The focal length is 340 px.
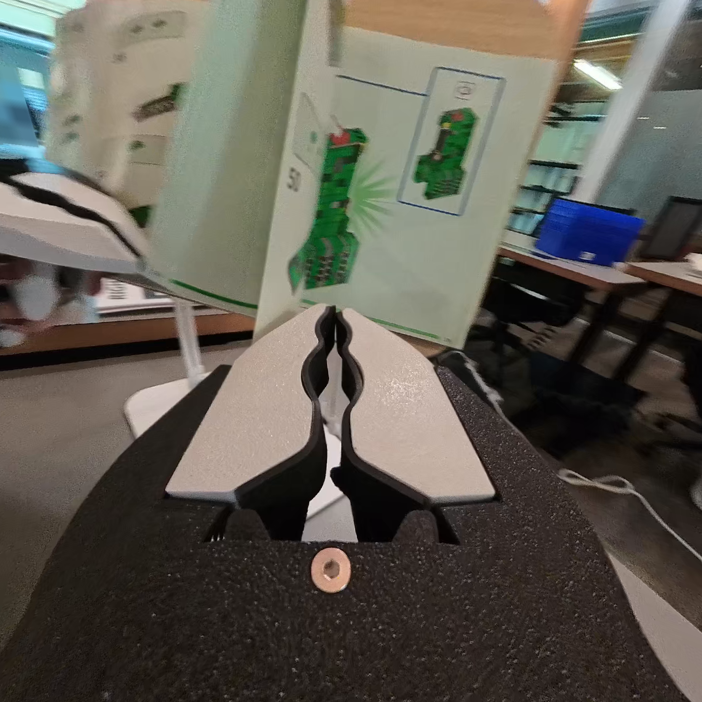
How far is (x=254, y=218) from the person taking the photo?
116mm

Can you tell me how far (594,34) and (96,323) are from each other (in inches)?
177.72

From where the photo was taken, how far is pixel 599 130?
2950 millimetres

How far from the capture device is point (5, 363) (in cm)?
36.5

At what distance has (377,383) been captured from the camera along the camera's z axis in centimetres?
9.0

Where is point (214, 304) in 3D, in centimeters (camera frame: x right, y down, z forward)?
(-5.7, -2.0, 13.6)

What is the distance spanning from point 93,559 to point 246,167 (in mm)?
110

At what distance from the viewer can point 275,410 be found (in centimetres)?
8.0

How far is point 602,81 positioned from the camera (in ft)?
10.786

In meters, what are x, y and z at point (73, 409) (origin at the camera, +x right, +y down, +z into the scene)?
(-0.285, 0.058, 0.333)

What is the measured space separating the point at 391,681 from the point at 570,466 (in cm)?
180.4

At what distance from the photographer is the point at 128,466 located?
67 mm

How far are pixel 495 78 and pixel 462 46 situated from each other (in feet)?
0.092

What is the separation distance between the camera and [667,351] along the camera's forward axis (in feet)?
9.940

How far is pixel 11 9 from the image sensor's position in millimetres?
3573

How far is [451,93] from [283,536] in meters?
0.324

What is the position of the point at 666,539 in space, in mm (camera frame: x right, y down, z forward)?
(1101, 657, 1296)
